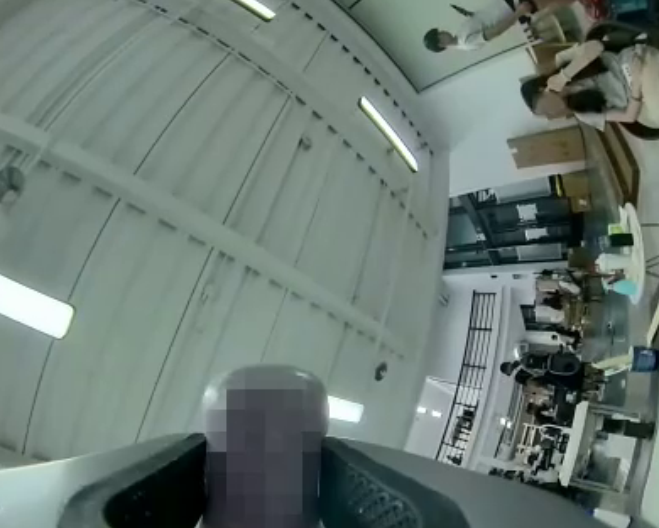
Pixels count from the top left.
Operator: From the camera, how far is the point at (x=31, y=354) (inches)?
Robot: 30
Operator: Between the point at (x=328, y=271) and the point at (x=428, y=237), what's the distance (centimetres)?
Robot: 223
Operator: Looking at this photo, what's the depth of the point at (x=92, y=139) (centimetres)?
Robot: 118
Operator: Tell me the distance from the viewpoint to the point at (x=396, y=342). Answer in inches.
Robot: 117
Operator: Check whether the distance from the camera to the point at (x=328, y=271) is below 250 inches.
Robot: yes
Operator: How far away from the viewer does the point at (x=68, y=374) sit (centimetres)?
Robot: 90
